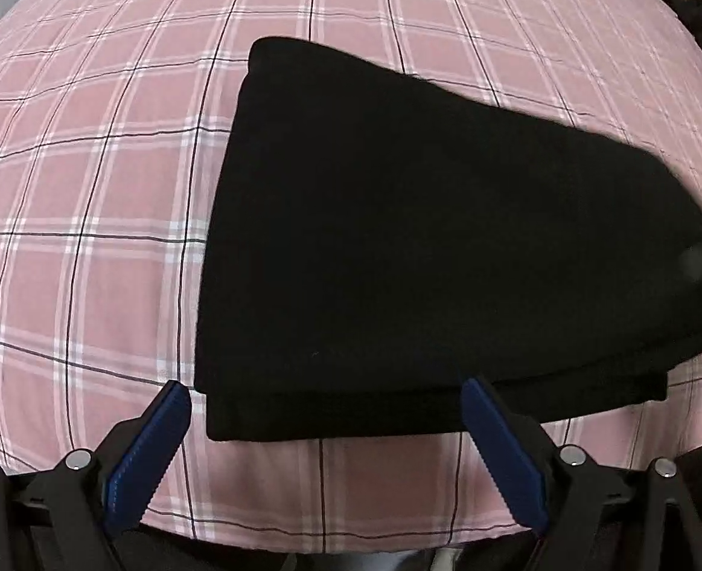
the spot at (112, 400) depth value:
7.6 in
which farther the spot at (176, 247) vs the spot at (287, 472):
the spot at (176, 247)
the spot at (151, 281) camera range:
8.5 in
the spot at (357, 446) z-depth:
7.9 in
